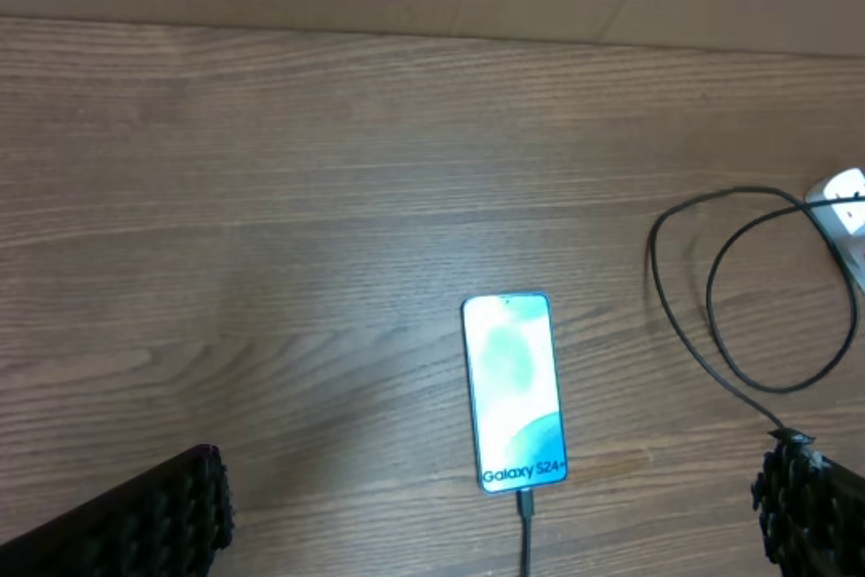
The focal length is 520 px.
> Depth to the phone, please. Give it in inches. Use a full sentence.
The phone lies at roughly 17in from the camera.
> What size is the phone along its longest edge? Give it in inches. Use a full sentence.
A ruler laid along the phone would read about 6in.
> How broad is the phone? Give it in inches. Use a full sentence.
Measured across, the phone comes to 3in.
